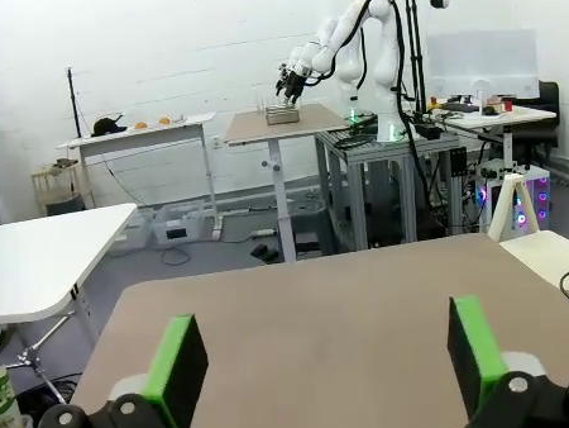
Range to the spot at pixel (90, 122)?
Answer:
The spot at pixel (90, 122) is at a depth of 12.0 ft.
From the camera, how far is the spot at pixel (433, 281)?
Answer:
In camera coordinates, the spot at pixel (433, 281) has a depth of 2.0 ft.
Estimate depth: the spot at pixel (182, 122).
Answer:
The depth of the spot at pixel (182, 122) is 11.2 ft.
